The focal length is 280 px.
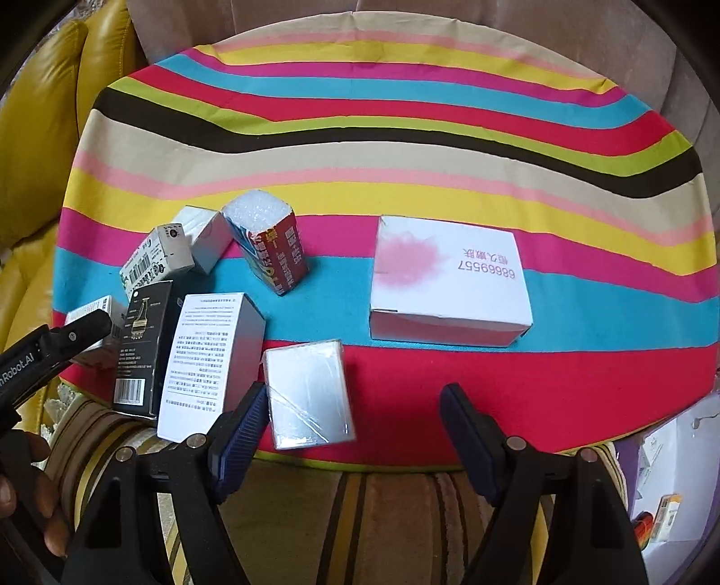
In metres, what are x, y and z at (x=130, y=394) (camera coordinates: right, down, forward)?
(-0.120, 0.045, 0.107)

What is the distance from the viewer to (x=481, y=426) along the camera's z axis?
7.9 centimetres

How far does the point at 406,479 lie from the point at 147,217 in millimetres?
332

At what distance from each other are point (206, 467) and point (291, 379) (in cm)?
5.3

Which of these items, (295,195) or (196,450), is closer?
(196,450)

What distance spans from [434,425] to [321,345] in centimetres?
7.5

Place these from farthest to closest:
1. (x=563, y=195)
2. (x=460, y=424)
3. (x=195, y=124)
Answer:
1. (x=195, y=124)
2. (x=563, y=195)
3. (x=460, y=424)

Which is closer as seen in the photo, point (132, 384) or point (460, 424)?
point (460, 424)

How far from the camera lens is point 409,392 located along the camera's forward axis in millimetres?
143

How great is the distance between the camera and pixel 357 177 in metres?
0.231

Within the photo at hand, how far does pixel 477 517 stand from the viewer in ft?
0.282

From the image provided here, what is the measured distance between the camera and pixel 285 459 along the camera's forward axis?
0.128m

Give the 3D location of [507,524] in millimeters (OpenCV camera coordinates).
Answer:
(34, 48, 41)

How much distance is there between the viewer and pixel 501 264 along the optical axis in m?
0.138

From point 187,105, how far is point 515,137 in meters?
0.448

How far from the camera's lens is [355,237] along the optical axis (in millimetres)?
196

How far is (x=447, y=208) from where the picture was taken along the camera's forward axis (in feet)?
0.681

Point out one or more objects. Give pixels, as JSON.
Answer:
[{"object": "clear-wrapped white pack", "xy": [308, 393]}]
